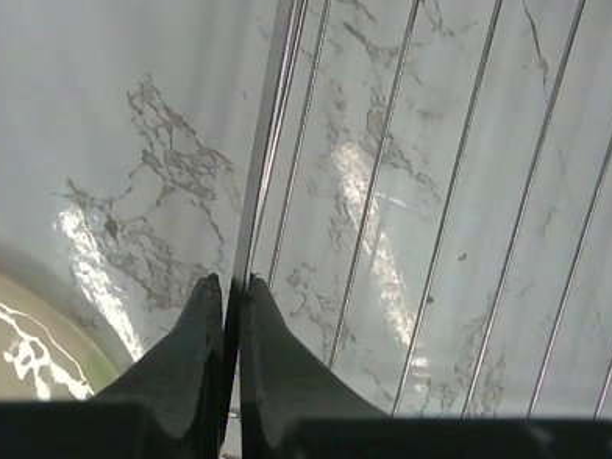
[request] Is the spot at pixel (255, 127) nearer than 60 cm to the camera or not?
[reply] Yes
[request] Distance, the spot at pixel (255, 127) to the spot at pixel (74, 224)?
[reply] About 8 cm
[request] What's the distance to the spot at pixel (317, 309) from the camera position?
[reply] About 26 cm
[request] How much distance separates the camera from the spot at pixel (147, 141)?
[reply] About 23 cm
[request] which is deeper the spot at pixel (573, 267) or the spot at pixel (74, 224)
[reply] The spot at pixel (573, 267)
